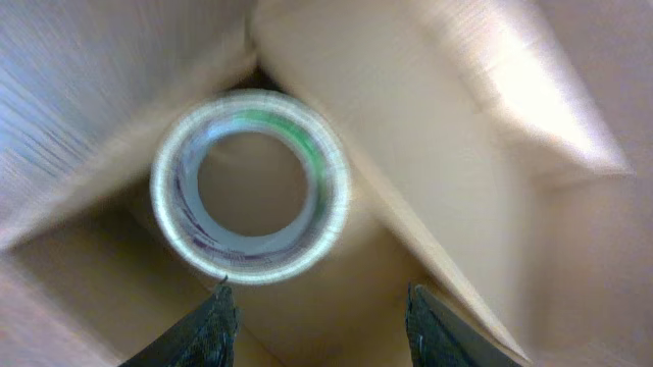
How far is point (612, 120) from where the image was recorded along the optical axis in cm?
27.1

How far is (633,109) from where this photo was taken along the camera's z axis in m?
0.27

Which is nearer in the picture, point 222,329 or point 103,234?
point 222,329

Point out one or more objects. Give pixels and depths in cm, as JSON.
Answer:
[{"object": "roll", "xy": [173, 199], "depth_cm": 17.7}]

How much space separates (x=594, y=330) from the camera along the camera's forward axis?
11.44 inches

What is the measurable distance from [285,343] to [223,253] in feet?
0.38

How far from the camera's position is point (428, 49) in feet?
0.81

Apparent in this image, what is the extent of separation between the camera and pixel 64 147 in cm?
22.6

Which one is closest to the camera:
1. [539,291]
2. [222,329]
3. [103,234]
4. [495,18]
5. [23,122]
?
[222,329]

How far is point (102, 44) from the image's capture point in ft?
0.73

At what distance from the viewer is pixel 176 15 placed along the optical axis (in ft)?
0.74

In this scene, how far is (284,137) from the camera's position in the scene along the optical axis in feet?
0.79

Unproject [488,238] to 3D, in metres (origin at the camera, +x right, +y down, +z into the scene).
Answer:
(0.135, 0.046, 0.269)

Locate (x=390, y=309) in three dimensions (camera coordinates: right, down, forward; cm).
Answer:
(5.4, 10.2, 26.5)

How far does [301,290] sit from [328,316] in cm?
3.1

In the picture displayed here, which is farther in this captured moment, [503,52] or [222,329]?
[503,52]

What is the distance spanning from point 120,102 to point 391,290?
0.797 feet

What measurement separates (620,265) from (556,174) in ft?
0.35
